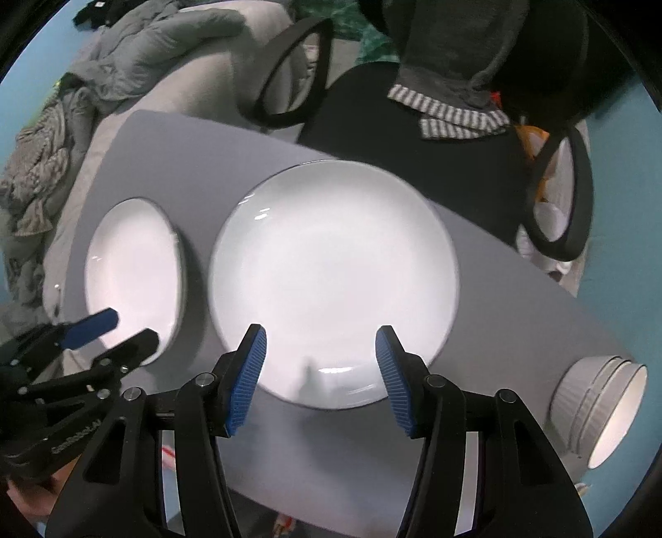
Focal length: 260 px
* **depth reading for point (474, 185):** 399 millimetres.
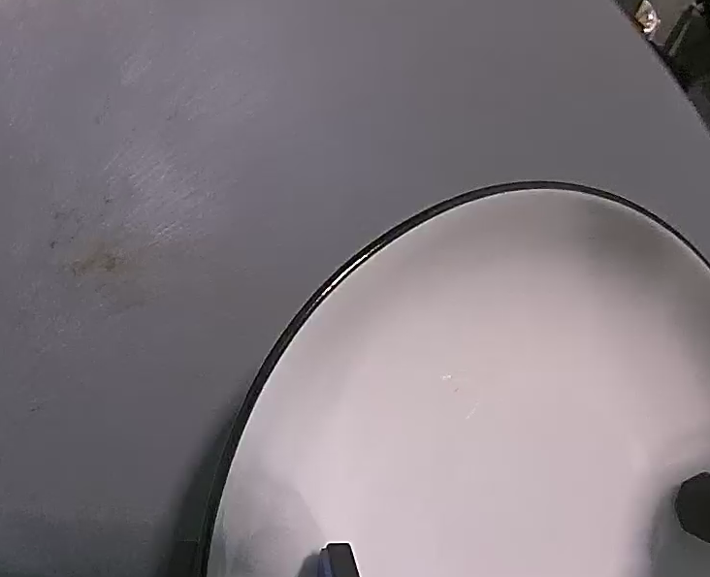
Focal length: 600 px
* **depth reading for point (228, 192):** 133 millimetres.
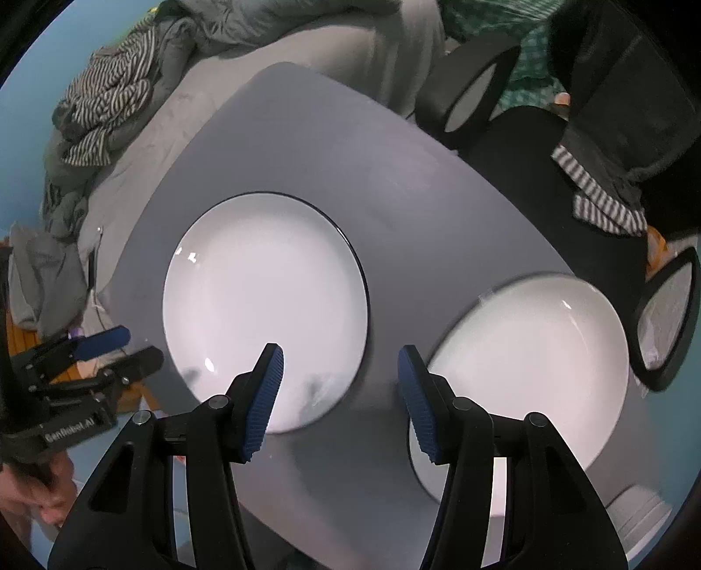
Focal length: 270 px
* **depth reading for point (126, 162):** 622 millimetres.
